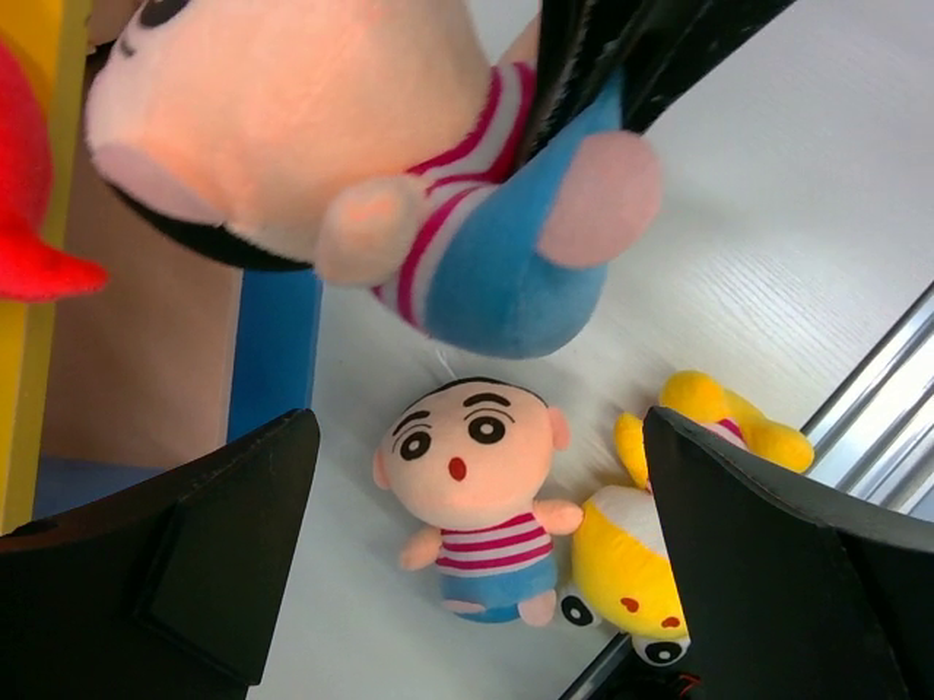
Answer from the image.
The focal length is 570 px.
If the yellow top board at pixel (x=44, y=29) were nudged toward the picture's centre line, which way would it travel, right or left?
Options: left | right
right

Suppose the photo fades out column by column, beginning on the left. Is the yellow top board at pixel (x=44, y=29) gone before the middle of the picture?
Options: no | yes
yes

